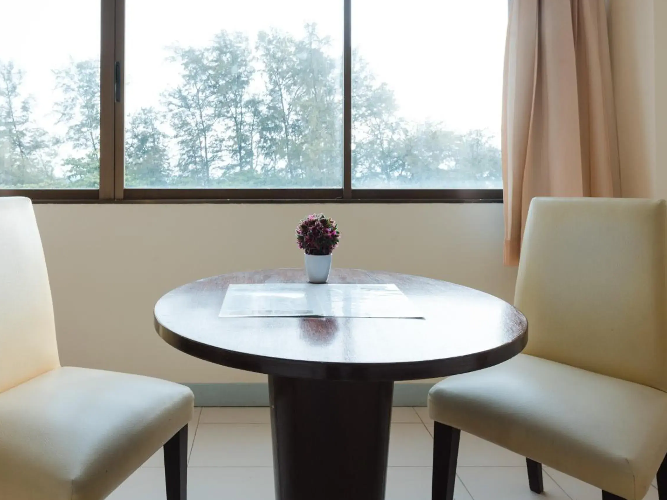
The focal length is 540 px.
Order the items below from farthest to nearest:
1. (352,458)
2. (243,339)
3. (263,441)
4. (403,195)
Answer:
(403,195) → (263,441) → (352,458) → (243,339)

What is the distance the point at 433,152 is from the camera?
2629 mm

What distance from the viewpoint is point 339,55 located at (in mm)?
2572

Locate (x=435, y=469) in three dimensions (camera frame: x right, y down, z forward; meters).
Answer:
(0.27, 0.58, 1.44)

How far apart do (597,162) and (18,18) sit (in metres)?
2.70

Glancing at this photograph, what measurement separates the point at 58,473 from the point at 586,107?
95.7 inches

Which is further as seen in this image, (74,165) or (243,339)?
(74,165)

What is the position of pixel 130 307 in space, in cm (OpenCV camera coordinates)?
(-94, 27, 244)

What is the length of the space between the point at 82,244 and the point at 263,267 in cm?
84

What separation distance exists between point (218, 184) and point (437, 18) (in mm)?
1308

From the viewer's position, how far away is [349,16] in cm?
254

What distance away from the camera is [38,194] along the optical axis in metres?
2.45

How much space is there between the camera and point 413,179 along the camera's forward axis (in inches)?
104

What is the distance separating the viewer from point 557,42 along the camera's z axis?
2.39 meters

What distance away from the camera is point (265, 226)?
2481mm

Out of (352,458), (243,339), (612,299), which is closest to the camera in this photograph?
(243,339)

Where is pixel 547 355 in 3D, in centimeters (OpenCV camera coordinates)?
(65, 32, 167)

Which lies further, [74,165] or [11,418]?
[74,165]

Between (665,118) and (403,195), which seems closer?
(665,118)

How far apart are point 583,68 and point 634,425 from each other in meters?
1.75

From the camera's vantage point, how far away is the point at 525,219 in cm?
242

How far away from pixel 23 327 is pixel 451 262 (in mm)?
1816

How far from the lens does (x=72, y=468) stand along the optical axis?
993 mm
